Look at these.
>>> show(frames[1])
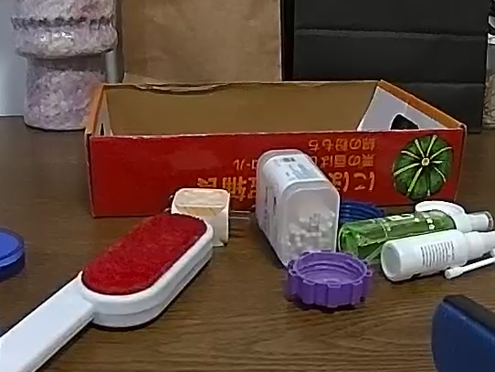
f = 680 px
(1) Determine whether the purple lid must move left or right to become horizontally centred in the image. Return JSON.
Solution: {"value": "left"}
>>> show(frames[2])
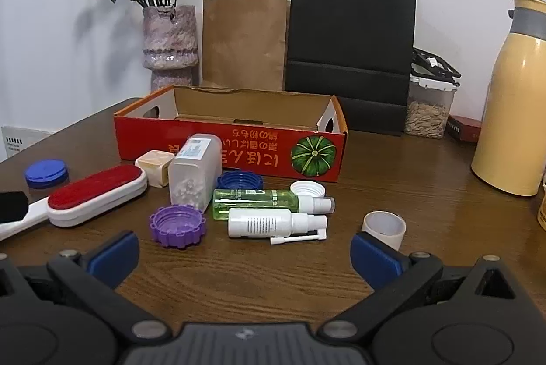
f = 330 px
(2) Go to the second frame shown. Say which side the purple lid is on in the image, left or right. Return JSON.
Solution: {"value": "left"}
